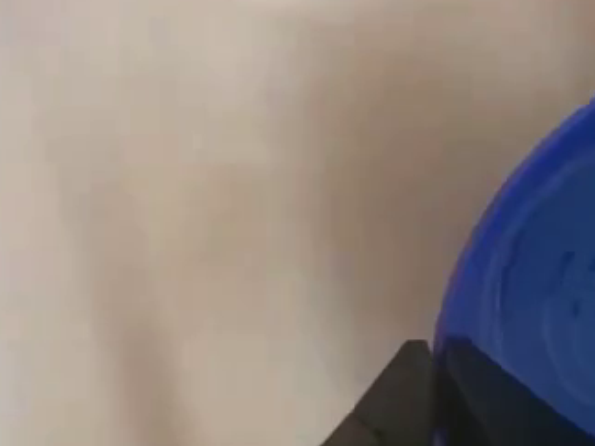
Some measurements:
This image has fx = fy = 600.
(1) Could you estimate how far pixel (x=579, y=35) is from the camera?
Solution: Close to 5.1 inches.
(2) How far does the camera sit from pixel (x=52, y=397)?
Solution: Estimated at 6.3 inches.
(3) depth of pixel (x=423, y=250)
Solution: The depth is 5.5 inches.
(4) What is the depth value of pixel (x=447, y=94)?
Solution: That's 5.3 inches.
